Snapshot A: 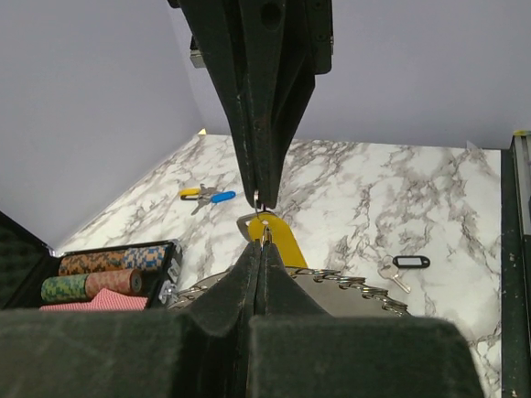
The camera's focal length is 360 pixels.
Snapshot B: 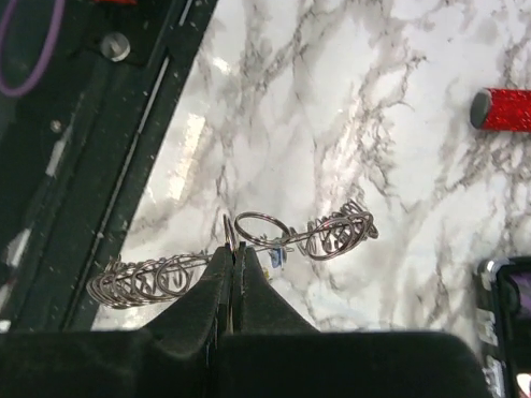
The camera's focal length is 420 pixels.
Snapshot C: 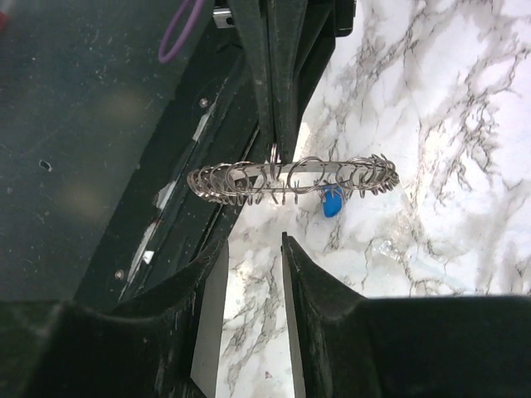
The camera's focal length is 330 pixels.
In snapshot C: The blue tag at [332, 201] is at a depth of 36.4 cm.
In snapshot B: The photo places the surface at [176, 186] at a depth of 41.5 cm.
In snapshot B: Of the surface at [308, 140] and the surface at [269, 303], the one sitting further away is the surface at [308, 140].
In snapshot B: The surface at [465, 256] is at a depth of 40.9 cm.
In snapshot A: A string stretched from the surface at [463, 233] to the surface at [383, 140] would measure 34.6 cm.
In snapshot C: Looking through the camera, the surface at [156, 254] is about 39.9 cm away.
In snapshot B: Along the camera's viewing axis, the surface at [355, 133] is 42.2 cm out.
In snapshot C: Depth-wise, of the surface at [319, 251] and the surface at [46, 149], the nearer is the surface at [319, 251].
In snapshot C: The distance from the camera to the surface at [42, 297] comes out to 41.9 cm.
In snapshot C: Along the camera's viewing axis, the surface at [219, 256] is 12.2 cm out.
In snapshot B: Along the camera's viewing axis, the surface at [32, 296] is 40.4 cm out.
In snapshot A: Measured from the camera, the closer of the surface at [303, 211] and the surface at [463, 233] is the surface at [463, 233].
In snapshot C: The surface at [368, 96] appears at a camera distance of 37.7 cm.
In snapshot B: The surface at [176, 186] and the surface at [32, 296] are 17.8 cm apart.
